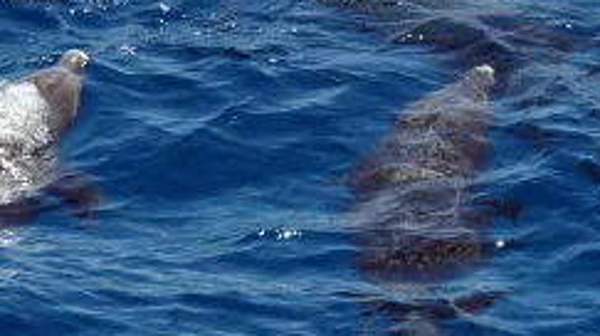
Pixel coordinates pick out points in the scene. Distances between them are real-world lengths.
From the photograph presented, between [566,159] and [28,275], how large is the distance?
5432mm

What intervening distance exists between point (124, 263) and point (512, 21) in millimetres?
6393

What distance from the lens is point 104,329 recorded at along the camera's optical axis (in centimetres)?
1792

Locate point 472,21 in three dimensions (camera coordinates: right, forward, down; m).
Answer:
(1.93, 23.23, -1.64)

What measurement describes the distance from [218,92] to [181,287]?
3.95 metres

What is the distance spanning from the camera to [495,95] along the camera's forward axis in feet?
71.1

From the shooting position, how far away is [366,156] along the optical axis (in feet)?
67.7

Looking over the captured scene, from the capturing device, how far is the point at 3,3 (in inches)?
932

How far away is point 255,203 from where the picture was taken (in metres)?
20.1

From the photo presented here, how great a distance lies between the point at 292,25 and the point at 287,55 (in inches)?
31.5

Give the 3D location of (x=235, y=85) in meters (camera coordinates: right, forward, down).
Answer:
(-0.68, 22.13, -0.88)

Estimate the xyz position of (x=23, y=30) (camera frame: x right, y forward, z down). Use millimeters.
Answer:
(-3089, 23188, -1530)

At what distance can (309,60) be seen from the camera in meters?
22.6

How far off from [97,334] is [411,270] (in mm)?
2863

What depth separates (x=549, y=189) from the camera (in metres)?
19.9

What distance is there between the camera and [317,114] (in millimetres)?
21465

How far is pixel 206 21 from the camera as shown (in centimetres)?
2348
